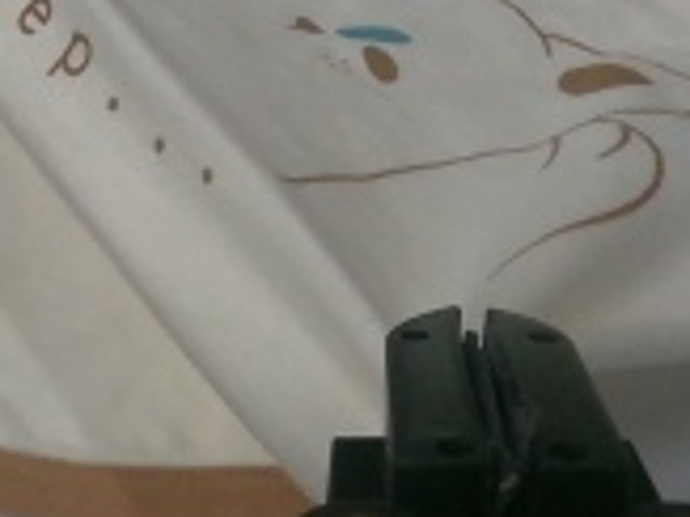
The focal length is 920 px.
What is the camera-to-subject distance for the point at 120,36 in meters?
0.168

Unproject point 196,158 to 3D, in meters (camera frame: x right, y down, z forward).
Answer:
(-0.023, -0.015, 0.149)

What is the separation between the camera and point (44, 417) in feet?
0.594

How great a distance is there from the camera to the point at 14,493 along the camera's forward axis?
17.2cm

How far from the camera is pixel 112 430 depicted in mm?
178

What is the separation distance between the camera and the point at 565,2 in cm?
24.1

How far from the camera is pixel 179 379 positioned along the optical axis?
0.602 feet

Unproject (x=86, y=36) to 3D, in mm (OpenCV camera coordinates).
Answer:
(-46, -39, 171)

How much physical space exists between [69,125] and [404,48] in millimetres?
92

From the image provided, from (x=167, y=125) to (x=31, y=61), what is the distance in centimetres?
3.7

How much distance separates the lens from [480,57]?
9.04 inches

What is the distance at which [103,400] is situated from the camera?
0.182 meters

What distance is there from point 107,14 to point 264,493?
3.56 inches

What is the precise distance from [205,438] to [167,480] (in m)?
0.011

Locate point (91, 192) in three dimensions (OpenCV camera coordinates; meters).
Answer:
(-0.044, -0.011, 0.163)

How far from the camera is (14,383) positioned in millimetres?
187
